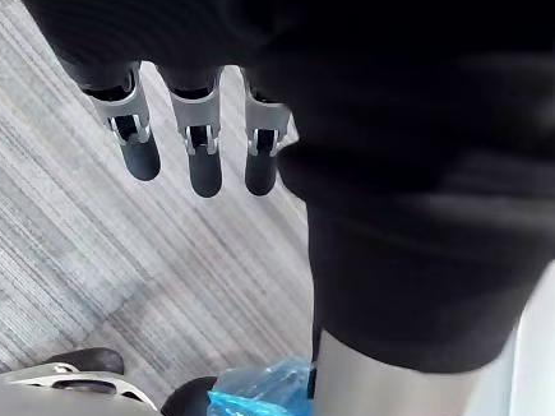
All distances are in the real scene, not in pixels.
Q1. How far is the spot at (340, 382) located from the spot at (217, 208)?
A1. About 55.7 cm

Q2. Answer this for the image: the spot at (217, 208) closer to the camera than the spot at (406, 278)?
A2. No

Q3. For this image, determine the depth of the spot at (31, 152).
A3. About 51.3 cm

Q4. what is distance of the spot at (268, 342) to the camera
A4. About 60.2 cm

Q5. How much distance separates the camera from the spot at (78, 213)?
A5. About 52.2 cm

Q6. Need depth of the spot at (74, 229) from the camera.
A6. About 51.7 cm

